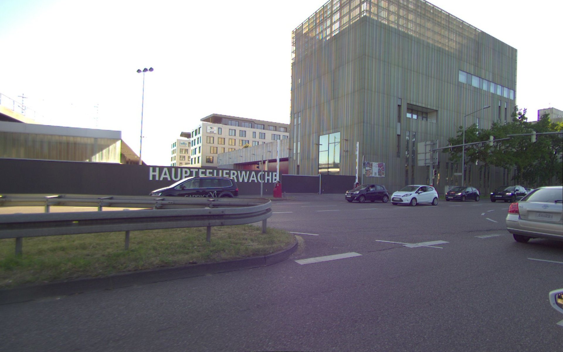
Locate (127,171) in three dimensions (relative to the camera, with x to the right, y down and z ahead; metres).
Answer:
(-12.53, -0.52, 23.11)

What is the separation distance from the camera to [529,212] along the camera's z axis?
20.7 feet

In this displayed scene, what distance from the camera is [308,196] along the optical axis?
2600 centimetres

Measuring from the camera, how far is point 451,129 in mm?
45860

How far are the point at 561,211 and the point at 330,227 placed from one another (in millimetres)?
5142

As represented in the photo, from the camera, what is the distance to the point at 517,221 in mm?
6424

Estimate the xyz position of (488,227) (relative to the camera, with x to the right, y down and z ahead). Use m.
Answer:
(6.62, 1.53, 9.31)

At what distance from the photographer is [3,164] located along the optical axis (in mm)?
19448

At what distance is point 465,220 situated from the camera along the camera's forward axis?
35.6ft

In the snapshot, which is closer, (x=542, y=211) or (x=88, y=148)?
(x=542, y=211)

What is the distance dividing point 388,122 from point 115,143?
3180 cm

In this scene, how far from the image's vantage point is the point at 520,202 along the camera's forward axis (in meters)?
6.45

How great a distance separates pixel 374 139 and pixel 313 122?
1100cm

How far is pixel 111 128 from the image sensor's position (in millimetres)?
22529

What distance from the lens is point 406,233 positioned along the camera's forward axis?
7.73 metres

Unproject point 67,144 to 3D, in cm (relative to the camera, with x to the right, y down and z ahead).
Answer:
(-1964, -292, 2624)

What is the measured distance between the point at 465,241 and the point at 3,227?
28.5 feet

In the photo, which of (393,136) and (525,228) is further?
(393,136)

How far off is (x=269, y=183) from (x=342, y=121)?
1533 centimetres

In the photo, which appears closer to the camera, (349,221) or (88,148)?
(349,221)

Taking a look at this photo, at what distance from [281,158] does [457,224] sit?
162 ft

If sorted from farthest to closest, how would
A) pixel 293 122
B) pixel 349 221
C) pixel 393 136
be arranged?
pixel 293 122 → pixel 393 136 → pixel 349 221

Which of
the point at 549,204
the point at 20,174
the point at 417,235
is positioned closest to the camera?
the point at 549,204
